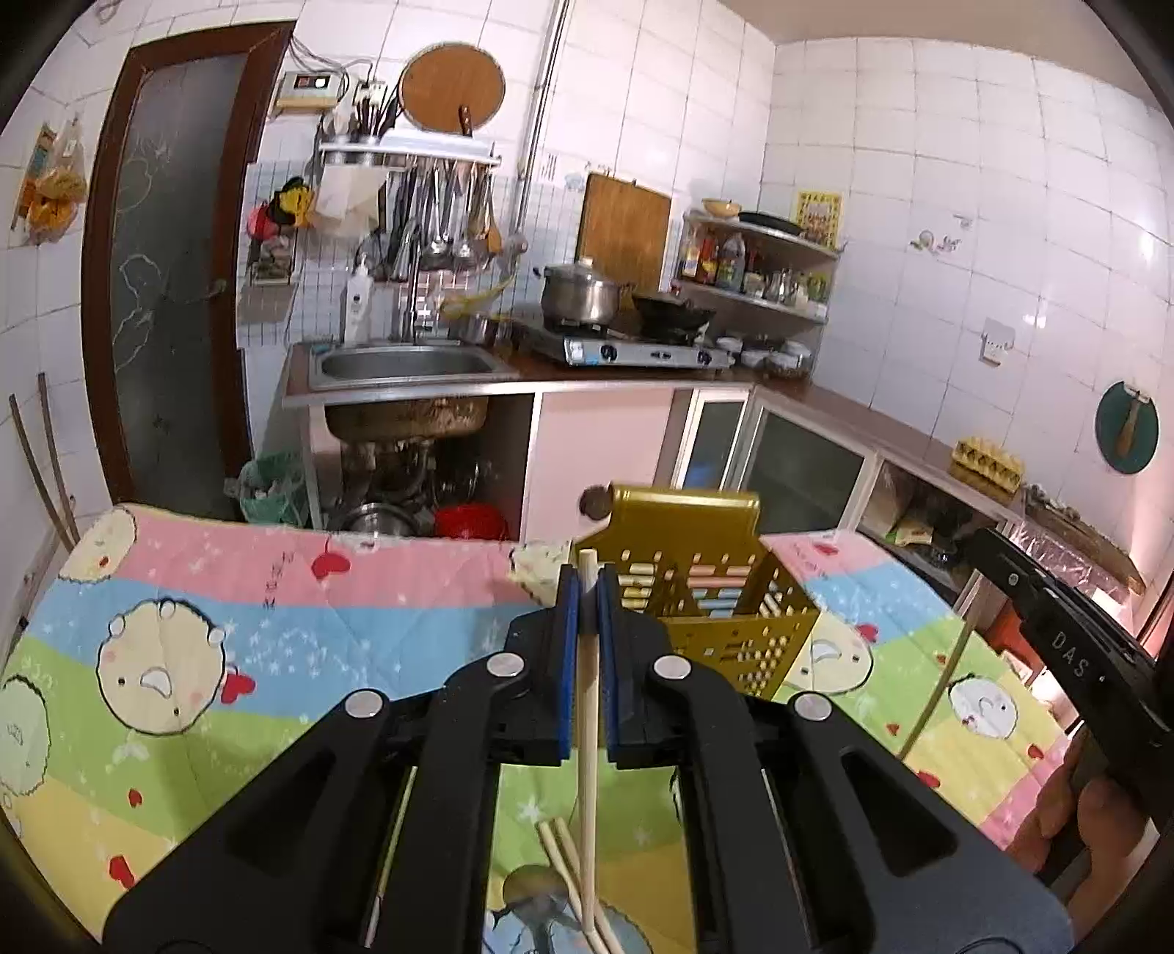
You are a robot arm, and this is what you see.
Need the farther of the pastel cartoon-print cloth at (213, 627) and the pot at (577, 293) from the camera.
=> Between the pastel cartoon-print cloth at (213, 627) and the pot at (577, 293), the one lying at greater depth is the pot.
